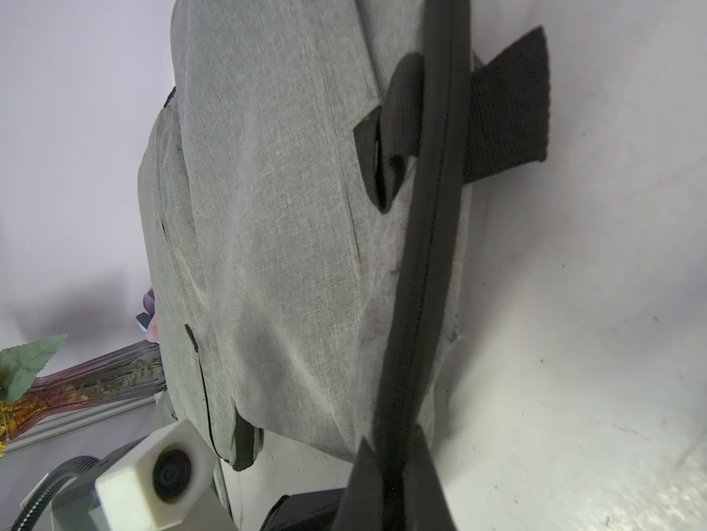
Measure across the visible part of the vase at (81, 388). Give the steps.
Real size ≈ 7.4 cm
Edge pixels: (74, 366), (88, 407)
Size in the image = √((88 − 74)² + (407 − 366)²) = 43 px
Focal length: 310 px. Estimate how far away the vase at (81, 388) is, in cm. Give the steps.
Distance = focal length × real size / size in the image = 310 × 7.4 / 43 = 53.3 cm
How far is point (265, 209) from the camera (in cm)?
16.7
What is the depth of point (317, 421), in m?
0.177
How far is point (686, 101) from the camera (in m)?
0.092
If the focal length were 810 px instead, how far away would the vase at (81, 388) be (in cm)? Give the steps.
Distance = focal length × real size / size in the image = 810 × 7.4 / 43 = 139.4 cm
